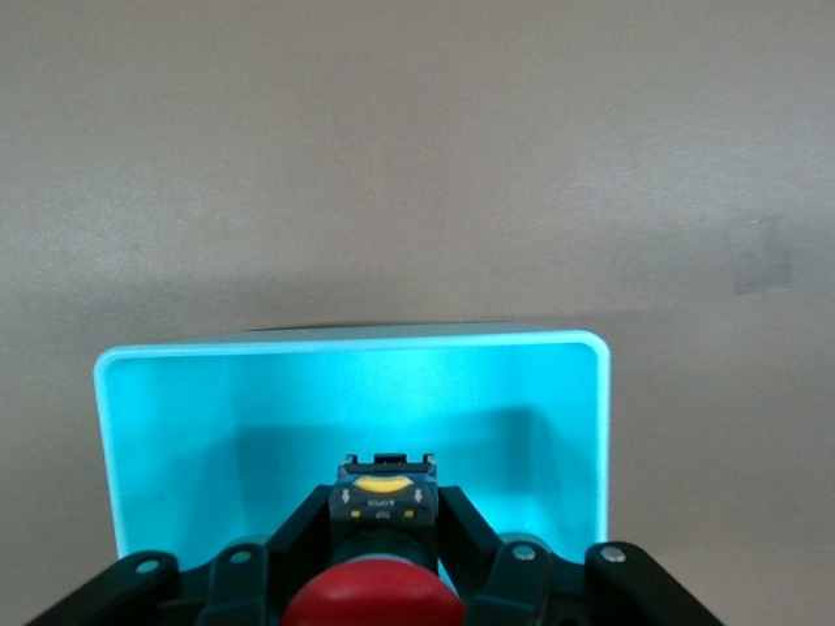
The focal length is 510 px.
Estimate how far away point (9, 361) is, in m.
0.209
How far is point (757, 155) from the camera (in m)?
0.197
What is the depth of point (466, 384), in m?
0.208
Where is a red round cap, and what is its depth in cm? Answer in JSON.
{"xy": [375, 592], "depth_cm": 9.4}
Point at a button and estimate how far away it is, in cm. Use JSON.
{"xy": [369, 483], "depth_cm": 13.1}
